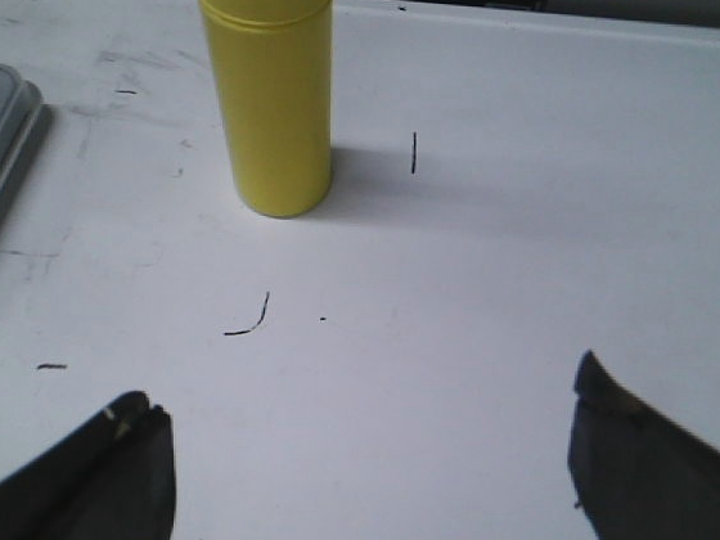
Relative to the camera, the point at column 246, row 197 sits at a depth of 0.39 m.
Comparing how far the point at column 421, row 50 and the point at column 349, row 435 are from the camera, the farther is the point at column 421, row 50.
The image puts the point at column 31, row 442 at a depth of 0.32 m.
